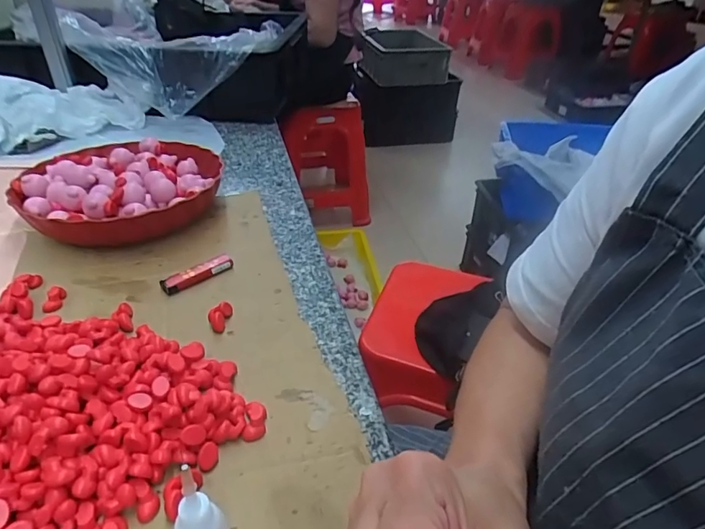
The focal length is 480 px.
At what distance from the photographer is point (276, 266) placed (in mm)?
525

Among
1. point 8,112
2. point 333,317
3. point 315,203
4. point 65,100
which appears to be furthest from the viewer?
point 315,203

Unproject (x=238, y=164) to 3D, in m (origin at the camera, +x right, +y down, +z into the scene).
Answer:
(-0.177, -0.156, 0.740)

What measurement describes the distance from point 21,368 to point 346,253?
1.60m

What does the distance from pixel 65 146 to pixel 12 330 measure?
0.51 m

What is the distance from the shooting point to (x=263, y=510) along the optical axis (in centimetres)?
30.4

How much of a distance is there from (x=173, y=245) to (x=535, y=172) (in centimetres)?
112.5

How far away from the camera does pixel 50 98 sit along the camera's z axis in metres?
0.77

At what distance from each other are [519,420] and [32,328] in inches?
15.42

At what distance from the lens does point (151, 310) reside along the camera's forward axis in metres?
0.45

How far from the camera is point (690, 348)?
20.3cm

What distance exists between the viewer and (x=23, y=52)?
822mm

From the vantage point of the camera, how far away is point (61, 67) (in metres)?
0.80

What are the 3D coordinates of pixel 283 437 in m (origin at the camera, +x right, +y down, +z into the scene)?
(-0.050, 0.124, 0.346)

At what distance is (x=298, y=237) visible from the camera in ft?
1.89

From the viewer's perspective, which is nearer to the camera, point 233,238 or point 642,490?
point 642,490

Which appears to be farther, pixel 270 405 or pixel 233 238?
pixel 233 238

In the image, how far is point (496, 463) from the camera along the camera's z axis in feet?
0.87

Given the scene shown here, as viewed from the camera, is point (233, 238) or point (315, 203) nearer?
point (233, 238)

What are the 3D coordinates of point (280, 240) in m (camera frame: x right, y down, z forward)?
(-0.086, -0.028, 0.569)

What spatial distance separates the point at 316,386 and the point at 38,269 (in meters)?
0.32

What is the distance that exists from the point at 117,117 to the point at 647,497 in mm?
903

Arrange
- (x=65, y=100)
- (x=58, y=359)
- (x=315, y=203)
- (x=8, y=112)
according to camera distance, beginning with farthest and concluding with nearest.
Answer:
(x=315, y=203) → (x=65, y=100) → (x=8, y=112) → (x=58, y=359)
